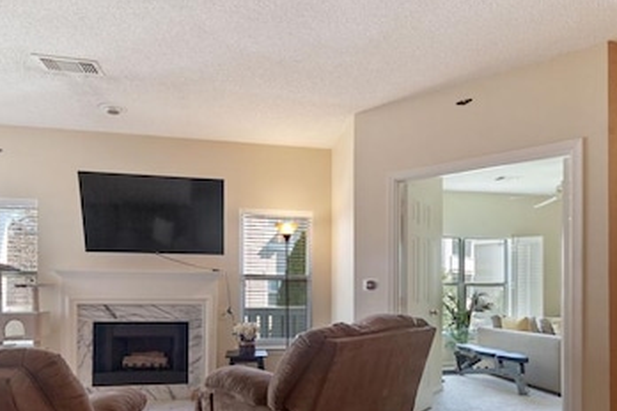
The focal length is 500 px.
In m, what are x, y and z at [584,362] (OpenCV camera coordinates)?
(1.78, 1.02, 3.14)

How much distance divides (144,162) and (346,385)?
138 inches

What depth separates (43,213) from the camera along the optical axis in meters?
5.11

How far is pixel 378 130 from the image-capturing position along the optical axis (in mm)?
4519

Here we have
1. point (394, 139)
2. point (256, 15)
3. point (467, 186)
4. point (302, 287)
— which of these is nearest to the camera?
point (256, 15)

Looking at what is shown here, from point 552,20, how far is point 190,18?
209 cm

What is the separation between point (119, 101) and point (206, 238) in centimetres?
160

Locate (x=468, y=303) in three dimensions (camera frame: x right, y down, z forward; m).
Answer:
(2.40, 1.49, 7.34)

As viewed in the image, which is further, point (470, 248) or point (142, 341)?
point (470, 248)

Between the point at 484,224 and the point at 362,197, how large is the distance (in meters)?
3.74

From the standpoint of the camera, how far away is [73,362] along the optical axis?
15.8 feet

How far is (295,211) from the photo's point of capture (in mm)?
5633

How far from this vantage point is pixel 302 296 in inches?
219

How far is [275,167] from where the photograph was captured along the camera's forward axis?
5675 millimetres

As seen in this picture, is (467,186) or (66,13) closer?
(66,13)

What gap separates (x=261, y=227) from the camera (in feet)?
18.3

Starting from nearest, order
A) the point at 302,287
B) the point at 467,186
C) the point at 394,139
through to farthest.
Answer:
the point at 394,139 < the point at 302,287 < the point at 467,186

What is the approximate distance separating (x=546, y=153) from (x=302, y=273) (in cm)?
297

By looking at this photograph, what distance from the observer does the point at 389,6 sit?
2.81 metres

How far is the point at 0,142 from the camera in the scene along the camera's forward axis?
16.7ft

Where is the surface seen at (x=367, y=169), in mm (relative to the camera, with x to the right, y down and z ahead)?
(540, -315, 4555)

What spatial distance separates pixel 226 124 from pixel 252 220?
1133 mm
